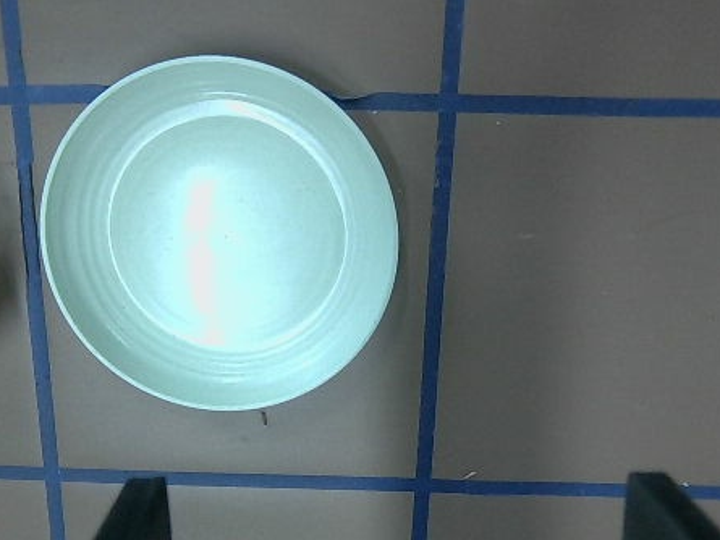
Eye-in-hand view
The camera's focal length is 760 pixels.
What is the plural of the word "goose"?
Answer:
Geese
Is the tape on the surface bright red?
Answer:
No, the tape is blue.
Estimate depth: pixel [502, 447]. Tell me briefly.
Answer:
471 mm or so.
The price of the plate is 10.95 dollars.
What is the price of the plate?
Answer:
10.95 dollars
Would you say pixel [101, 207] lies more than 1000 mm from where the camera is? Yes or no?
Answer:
no
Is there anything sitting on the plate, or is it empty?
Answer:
The plate is empty.
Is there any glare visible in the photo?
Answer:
Yes, light reflects off the plate as a pale, slightly pinkish streak.
